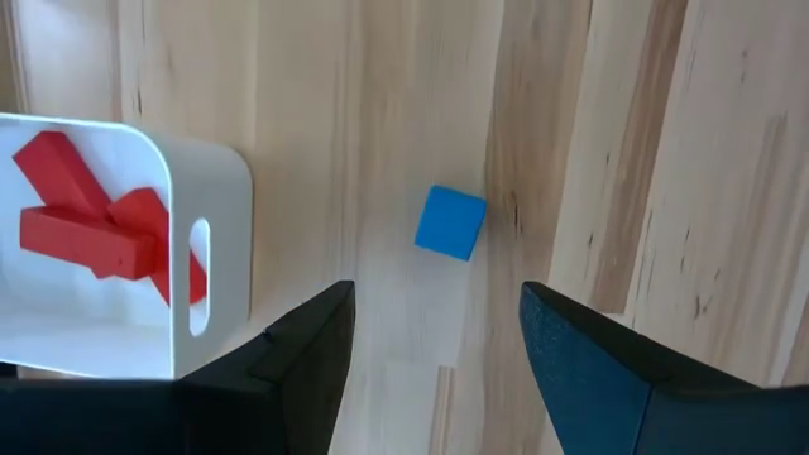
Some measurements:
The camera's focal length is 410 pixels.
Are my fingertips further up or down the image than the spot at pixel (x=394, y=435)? up
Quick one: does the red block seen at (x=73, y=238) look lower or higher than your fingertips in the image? higher
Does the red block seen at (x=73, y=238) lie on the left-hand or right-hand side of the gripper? left
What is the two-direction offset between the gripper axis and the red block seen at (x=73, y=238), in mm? 203 to the left, then 28 down
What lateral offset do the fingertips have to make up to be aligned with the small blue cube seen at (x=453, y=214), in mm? 12 to the right
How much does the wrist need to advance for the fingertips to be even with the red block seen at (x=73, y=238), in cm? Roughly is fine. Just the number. 12
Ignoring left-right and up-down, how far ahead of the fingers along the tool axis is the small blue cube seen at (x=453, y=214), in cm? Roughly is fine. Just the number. 10
